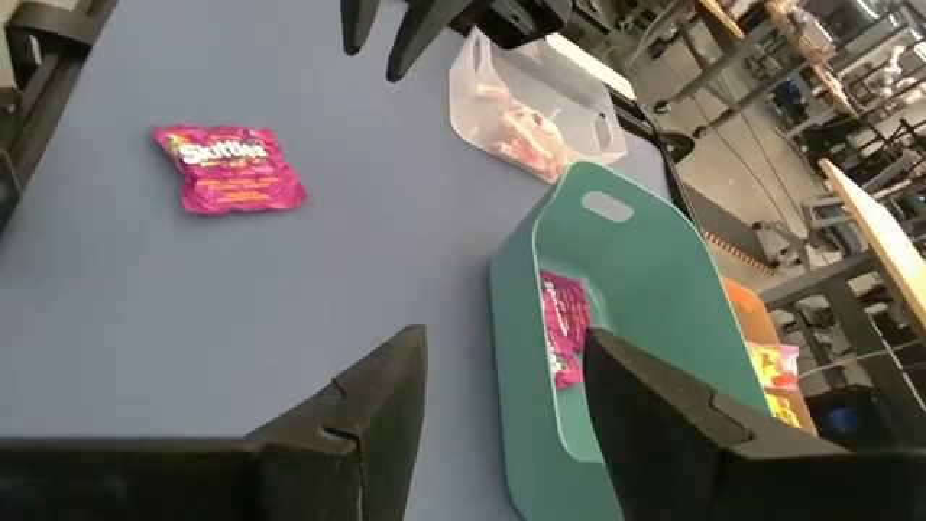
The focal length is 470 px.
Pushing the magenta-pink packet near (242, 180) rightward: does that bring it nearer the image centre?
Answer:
yes
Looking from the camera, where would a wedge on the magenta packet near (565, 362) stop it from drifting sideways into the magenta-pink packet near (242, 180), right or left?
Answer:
left
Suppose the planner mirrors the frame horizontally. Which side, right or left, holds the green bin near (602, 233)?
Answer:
left
